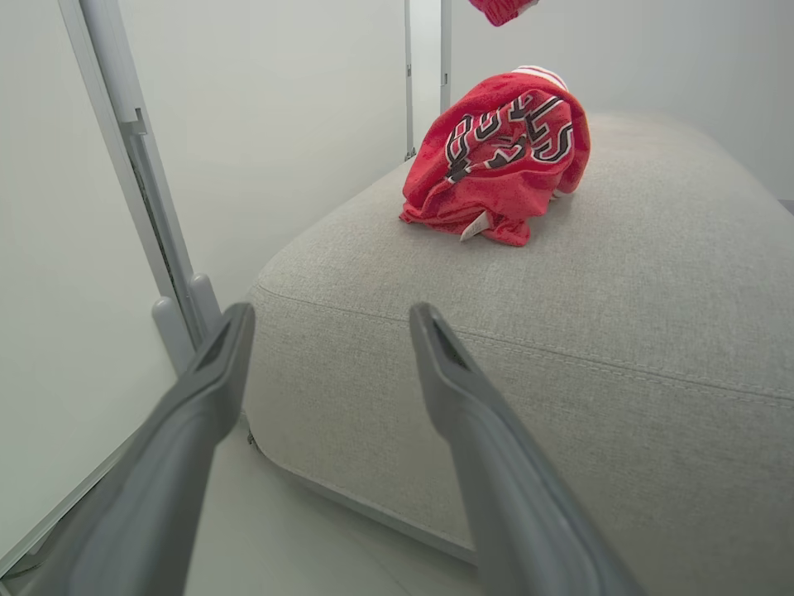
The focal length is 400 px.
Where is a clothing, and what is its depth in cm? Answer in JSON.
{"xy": [505, 147], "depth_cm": 35.9}
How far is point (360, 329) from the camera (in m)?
0.351
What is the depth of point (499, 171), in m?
0.356
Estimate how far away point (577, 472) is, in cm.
27.5
